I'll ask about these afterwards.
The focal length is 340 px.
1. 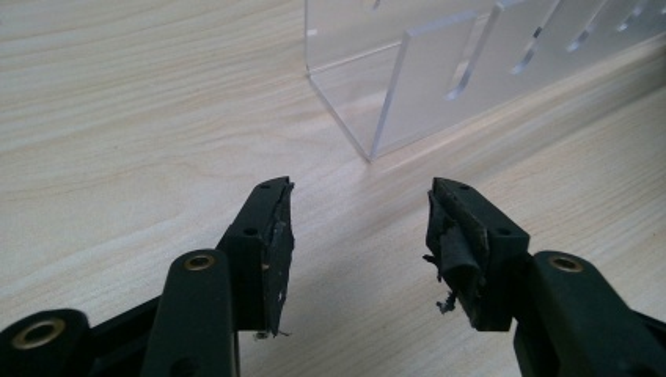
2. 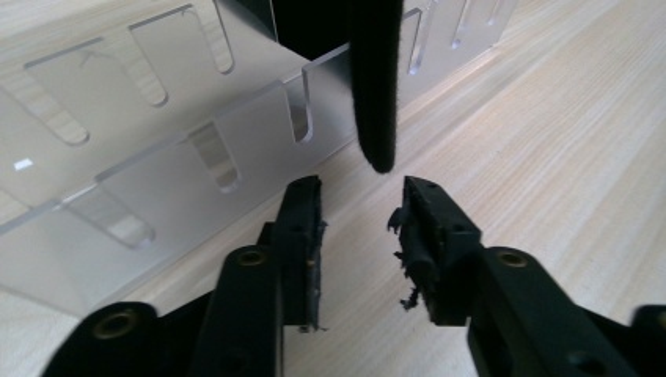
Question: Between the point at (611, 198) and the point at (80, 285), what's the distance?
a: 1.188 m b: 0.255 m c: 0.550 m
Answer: b: 0.255 m

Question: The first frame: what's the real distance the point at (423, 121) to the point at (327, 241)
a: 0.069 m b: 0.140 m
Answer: a: 0.069 m

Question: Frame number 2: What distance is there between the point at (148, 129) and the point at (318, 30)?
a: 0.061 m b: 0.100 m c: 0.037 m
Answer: b: 0.100 m

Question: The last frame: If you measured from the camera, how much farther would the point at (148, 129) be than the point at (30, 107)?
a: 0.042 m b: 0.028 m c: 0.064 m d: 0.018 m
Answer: a: 0.042 m

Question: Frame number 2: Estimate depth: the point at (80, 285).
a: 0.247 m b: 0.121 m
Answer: b: 0.121 m

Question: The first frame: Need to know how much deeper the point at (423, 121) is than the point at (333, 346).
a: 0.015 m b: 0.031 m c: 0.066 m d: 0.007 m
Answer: b: 0.031 m

